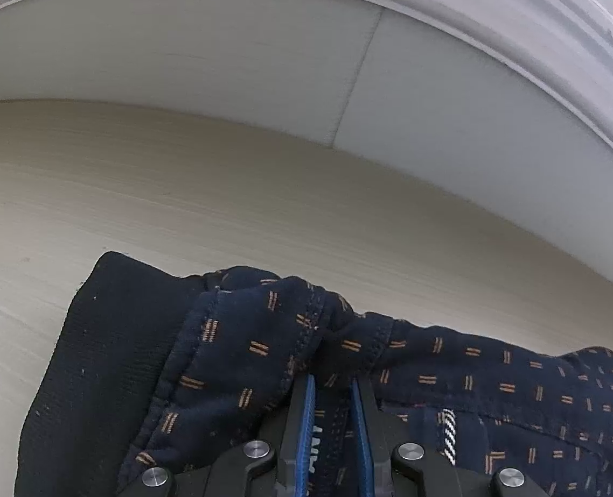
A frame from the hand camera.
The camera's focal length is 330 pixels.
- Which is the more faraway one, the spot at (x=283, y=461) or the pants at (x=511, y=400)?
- I think the pants at (x=511, y=400).
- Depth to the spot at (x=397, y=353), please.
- It's about 12.2 centimeters away.
